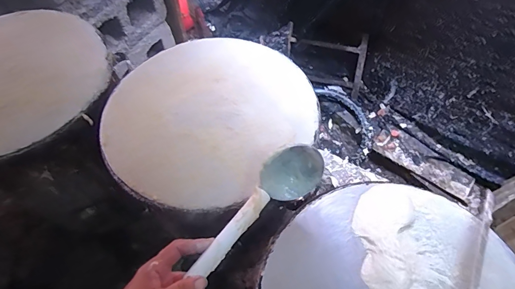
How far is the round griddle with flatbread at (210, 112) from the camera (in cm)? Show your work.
Endpoints: (100, 123), (318, 123)
Actual span ≈ 39.9 cm
Span in the image = 318 - 100 = 218 px
Focal length ≈ 350 px
Distance from the camera = focal length · actual span / span in the image = 350 · 39.9 / 218 = 64.1 cm
